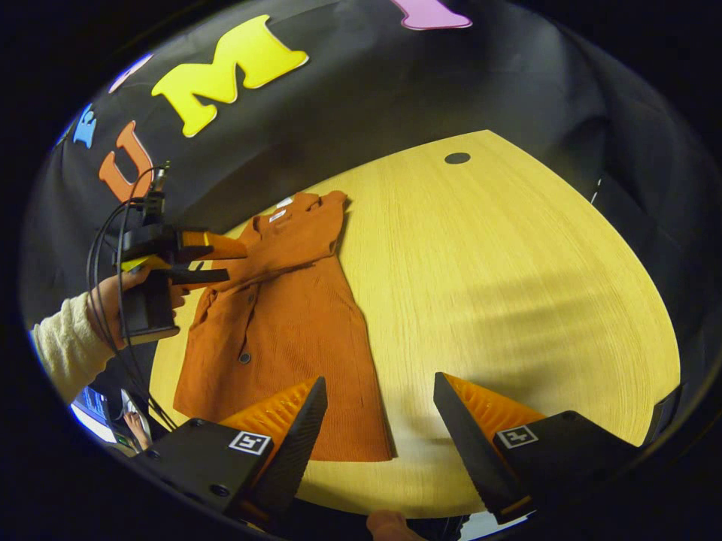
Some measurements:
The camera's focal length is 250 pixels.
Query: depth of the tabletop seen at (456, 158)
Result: Approx. 42.3 centimeters
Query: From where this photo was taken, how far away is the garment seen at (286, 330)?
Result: Approx. 32.0 centimeters
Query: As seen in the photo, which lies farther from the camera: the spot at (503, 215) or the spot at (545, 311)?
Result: The spot at (503, 215)
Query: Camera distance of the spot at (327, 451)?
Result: Approx. 17.9 centimeters
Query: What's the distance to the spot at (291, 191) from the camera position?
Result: Approx. 66.0 centimeters
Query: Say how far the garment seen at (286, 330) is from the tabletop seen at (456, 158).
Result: Approx. 48.0 centimeters
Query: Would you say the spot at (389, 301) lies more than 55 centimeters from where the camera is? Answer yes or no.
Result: No
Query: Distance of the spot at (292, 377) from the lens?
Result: Approx. 26.1 centimeters
